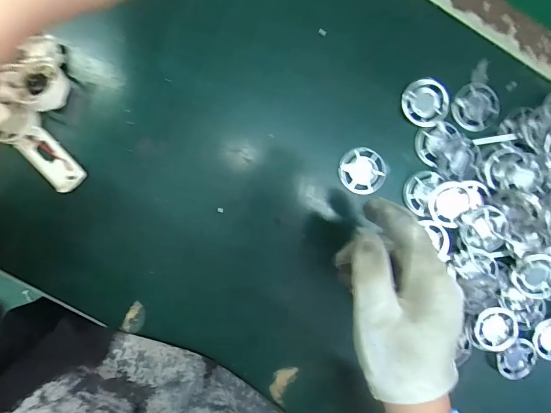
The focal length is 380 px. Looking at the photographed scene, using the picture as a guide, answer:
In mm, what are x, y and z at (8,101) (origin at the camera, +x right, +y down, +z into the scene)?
(-215, -85, 305)

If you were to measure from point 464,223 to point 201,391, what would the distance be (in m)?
0.26

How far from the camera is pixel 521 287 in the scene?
0.34m

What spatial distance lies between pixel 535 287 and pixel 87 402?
0.37 m

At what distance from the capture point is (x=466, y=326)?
0.36 m

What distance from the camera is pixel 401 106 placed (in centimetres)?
33.5

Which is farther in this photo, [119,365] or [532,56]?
[532,56]

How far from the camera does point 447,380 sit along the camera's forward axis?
0.25 metres

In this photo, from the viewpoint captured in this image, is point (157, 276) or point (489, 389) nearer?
point (157, 276)

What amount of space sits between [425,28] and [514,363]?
322mm

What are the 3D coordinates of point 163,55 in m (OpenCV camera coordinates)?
(-0.108, -0.146, 0.365)

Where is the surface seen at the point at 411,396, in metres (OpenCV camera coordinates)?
(0.086, 0.120, 0.238)

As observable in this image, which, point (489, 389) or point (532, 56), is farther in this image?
point (489, 389)

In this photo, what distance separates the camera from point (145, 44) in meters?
0.36

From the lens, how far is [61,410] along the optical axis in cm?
22.7

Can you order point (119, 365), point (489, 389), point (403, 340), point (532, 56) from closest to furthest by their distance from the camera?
point (403, 340) < point (119, 365) < point (532, 56) < point (489, 389)

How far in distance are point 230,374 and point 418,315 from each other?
188 millimetres

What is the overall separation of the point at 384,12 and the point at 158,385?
0.37 metres

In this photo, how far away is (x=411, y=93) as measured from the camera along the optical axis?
0.33m

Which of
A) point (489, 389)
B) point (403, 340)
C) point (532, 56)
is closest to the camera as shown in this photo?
point (403, 340)

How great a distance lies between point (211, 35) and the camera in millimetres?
363

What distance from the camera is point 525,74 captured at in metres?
0.35
